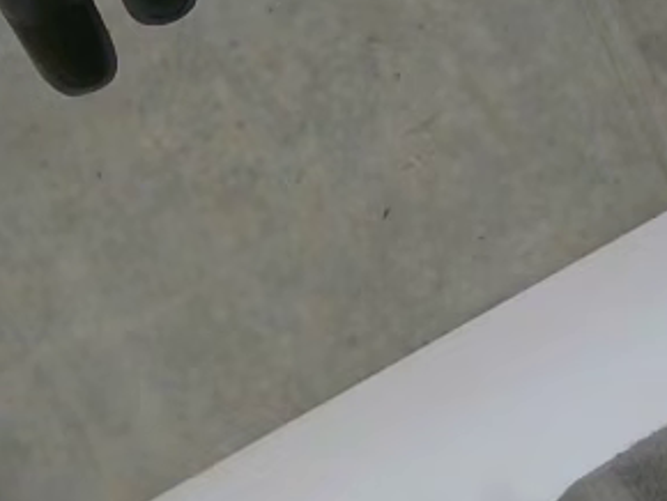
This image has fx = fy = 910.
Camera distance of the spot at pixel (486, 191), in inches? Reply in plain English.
The spot at pixel (486, 191) lies at roughly 25.7 inches from the camera.
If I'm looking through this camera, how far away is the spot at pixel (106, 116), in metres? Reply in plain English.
The spot at pixel (106, 116) is at a depth of 0.639 metres.
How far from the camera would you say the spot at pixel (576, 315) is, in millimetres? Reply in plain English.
Along the camera's viewing axis, the spot at pixel (576, 315) is 558 millimetres out.
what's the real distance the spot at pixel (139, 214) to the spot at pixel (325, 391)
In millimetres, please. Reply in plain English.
The distance from the spot at pixel (139, 214) to the spot at pixel (325, 391) is 182 millimetres.
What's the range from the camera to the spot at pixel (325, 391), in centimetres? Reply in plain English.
The range from the camera to the spot at pixel (325, 391) is 66.7 centimetres.
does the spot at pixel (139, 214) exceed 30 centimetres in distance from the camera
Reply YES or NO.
YES.
